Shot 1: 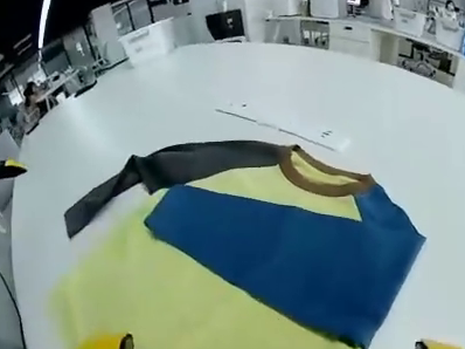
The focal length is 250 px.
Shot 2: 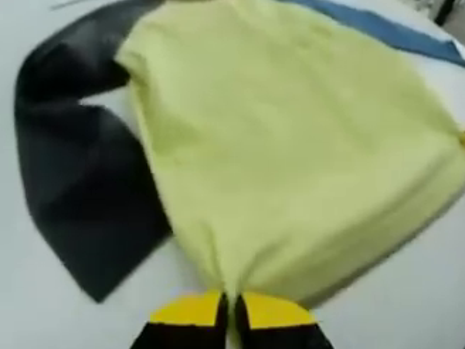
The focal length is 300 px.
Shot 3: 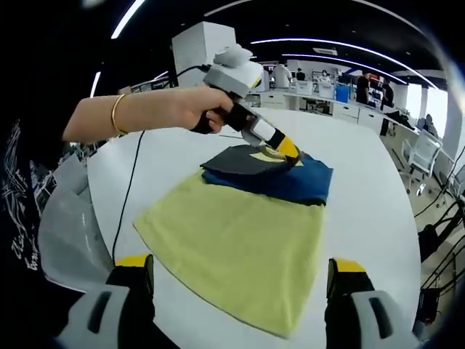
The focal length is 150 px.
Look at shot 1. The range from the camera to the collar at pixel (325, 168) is 0.329 meters.
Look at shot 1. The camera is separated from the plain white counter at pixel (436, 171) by 0.293 meters.
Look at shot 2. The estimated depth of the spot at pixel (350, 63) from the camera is 0.296 meters.
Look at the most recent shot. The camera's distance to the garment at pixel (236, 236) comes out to 0.243 meters.
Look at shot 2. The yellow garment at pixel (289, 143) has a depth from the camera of 0.208 meters.
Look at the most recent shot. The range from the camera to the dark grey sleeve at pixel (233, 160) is 0.436 meters.
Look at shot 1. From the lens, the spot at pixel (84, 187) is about 0.445 meters away.
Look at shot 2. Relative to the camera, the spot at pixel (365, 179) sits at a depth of 0.194 meters.
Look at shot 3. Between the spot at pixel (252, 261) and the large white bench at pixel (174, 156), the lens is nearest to the spot at pixel (252, 261).
